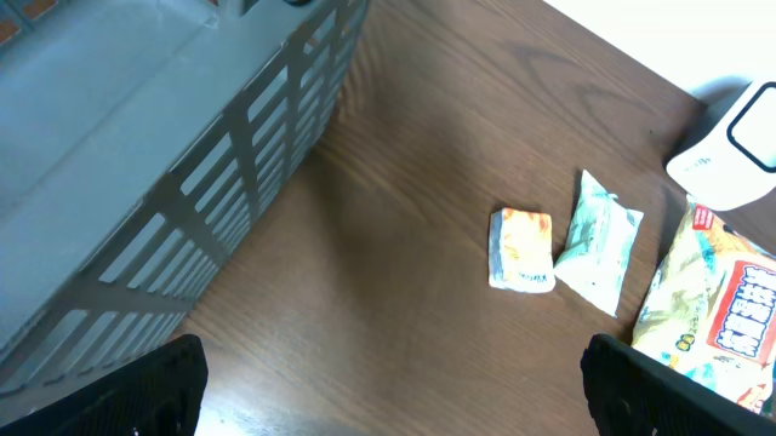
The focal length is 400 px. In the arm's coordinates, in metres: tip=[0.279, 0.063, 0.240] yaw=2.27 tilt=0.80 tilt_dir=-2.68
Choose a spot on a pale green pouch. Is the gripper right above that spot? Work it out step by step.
Pale green pouch: at (591, 265)
Spot straight below the gripper: (317, 350)
Offset right in the image ≈ 0.241 m
Offset up in the image ≈ 0.077 m
Image right, in the arm's axes = (cos(yaw), sin(yaw)) = (cos(2.27), sin(2.27)) = (-0.644, 0.765)
Image up, in the arm's axes = (-sin(yaw), cos(yaw)) = (-0.765, -0.644)
Move = offset right × image right + offset up × image up = 0.241 × (-0.644, 0.765) + 0.077 × (-0.765, -0.644) = (-0.214, 0.135) m
Target = tip + move = (0.279, 0.063) + (-0.214, 0.135) = (0.065, 0.198) m
Distance to move = √((-0.214)² + 0.135²) = 0.253 m
Lined up (within 0.02 m)? 0.253 ≥ 0.02, so no
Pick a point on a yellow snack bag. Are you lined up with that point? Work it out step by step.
Yellow snack bag: at (705, 331)
Spot straight below the gripper: (317, 350)
Offset right in the image ≈ 0.335 m
Offset up in the image ≈ 0.019 m
Image right, in the arm's axes = (cos(yaw), sin(yaw)) = (cos(2.27), sin(2.27)) = (-0.644, 0.765)
Image up, in the arm's axes = (-sin(yaw), cos(yaw)) = (-0.765, -0.644)
Move = offset right × image right + offset up × image up = 0.335 × (-0.644, 0.765) + 0.019 × (-0.765, -0.644) = (-0.230, 0.244) m
Target = tip + move = (0.279, 0.063) + (-0.230, 0.244) = (0.049, 0.307) m
Distance to move = √((-0.230)² + 0.244²) = 0.335 m
Lined up (within 0.02 m)? 0.335 ≥ 0.02, so no
